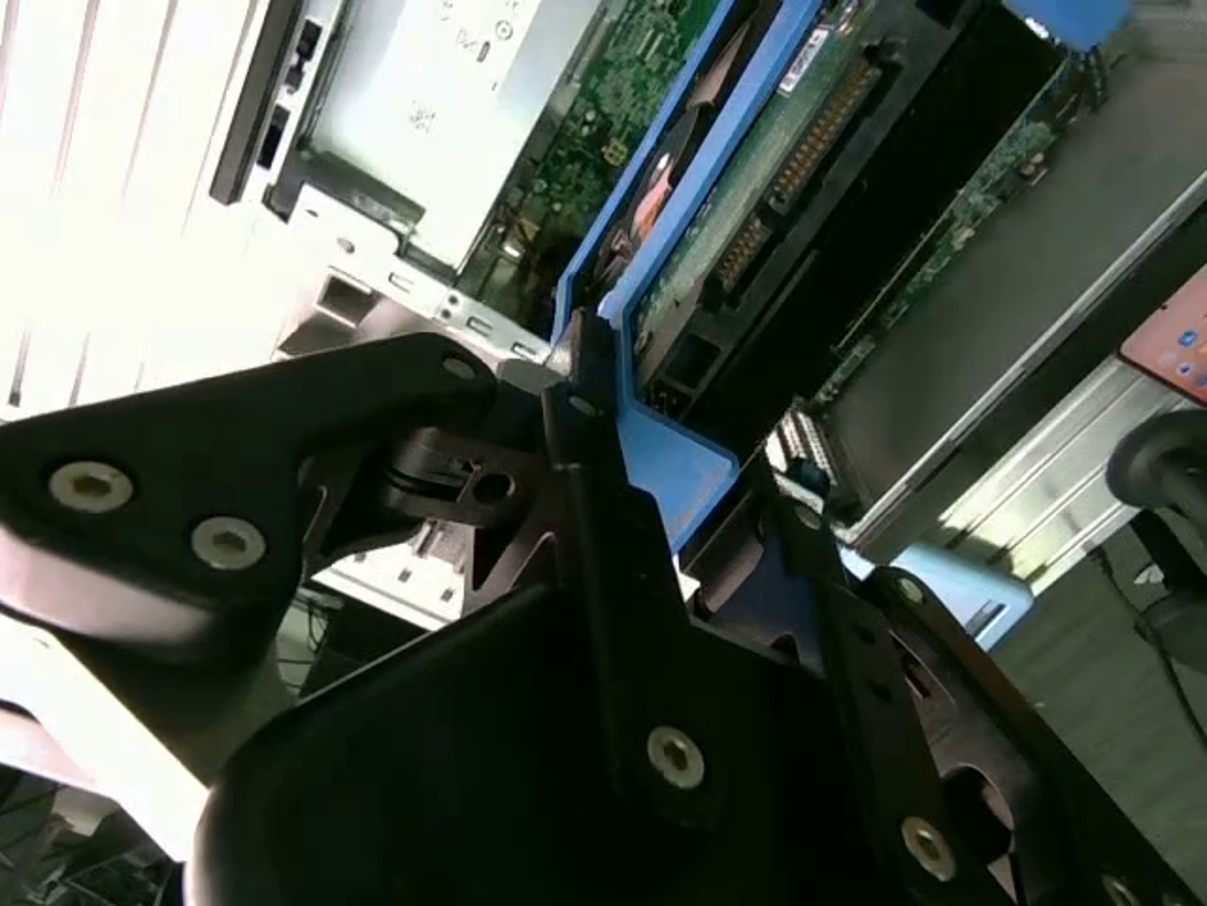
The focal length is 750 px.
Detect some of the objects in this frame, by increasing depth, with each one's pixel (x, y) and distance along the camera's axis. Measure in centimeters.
green circuit board: [791, 133]; 11.8 cm
blue plastic bracket: [687, 474]; 13.1 cm
green circuit board: [1019, 159]; 42.3 cm
green circuit board: [572, 161]; 43.7 cm
smartphone: [1170, 346]; 48.4 cm

